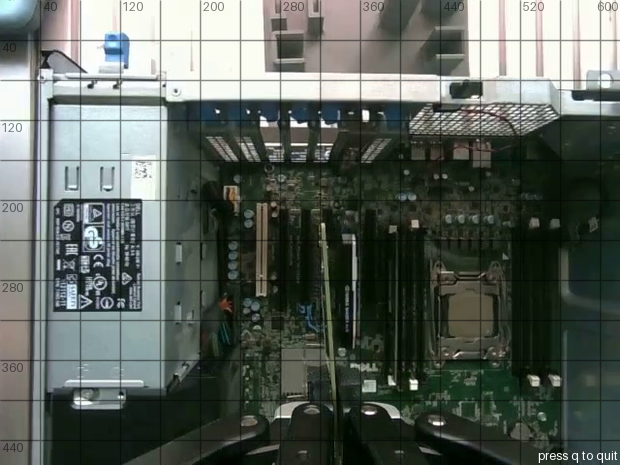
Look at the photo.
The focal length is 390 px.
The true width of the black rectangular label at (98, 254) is 2 in.
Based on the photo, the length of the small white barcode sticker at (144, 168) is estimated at 1 in.
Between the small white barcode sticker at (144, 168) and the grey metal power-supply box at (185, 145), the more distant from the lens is the grey metal power-supply box.
